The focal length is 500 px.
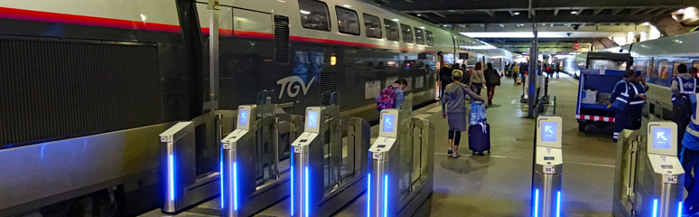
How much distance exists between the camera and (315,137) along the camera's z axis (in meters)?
5.04

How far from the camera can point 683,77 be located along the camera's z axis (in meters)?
9.59

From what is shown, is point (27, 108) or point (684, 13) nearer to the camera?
point (27, 108)

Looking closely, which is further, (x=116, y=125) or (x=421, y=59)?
(x=421, y=59)

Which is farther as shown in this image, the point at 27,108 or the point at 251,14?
the point at 251,14

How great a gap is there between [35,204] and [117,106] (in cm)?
121

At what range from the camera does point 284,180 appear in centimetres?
632

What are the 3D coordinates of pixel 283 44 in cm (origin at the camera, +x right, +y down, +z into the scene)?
(-106, -101, 795)

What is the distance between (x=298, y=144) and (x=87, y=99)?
2.16 m

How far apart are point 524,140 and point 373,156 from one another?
6707 millimetres

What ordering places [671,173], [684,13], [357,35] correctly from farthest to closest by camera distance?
1. [684,13]
2. [357,35]
3. [671,173]

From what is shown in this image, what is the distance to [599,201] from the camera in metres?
6.01

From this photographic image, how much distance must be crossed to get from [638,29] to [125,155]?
128 feet

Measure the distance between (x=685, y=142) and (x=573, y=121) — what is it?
836cm

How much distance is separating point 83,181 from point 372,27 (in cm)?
768

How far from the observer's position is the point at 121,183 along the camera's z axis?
5.48 m

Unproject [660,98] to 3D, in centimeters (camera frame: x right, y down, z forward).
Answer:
(1046, -35, 1681)

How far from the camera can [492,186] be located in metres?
6.62

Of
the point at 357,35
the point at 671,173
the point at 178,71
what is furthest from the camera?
the point at 357,35

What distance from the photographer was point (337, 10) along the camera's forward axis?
32.0 ft

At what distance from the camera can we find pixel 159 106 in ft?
19.0

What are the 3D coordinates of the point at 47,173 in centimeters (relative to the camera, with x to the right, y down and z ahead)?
(-281, 60, 465)

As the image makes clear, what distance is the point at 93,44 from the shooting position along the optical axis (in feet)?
16.4
